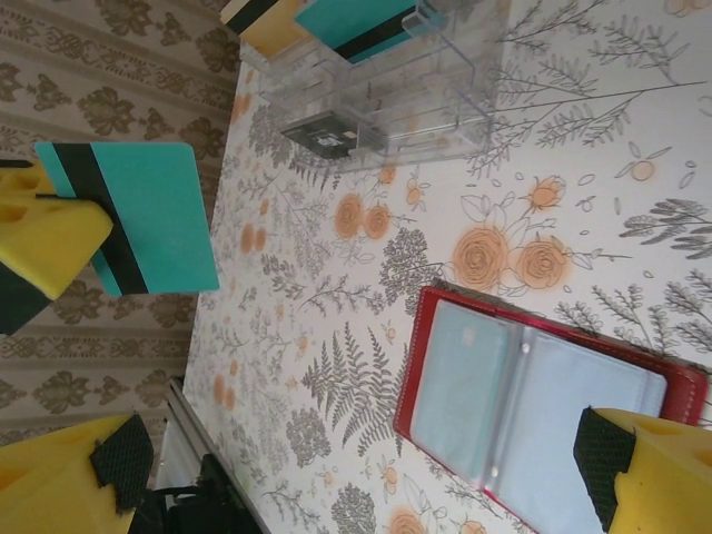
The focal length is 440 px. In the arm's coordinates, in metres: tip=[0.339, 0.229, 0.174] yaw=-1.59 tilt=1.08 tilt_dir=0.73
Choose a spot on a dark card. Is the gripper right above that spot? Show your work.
Dark card: at (328, 136)
Spot straight below the gripper: (638, 403)
Error right in the image ≈ -0.184 m
Error up in the image ≈ 0.208 m
Image right, in the arm's axes = (cos(yaw), sin(yaw)) = (cos(-1.59), sin(-1.59)) = (-0.019, -1.000)
Image up, in the arm's axes = (-sin(yaw), cos(yaw)) = (1.000, -0.019)
Move = error right × image right + error up × image up = -0.184 × (-0.019, -1.000) + 0.208 × (1.000, -0.019) = (0.211, 0.180) m
Goal = tip + move = (0.339, 0.229) + (0.211, 0.180) = (0.550, 0.409) m
Distance to move = √(0.211² + 0.180²) = 0.277 m
Lined up (within 0.02 m)? 0.277 ≥ 0.02, so no
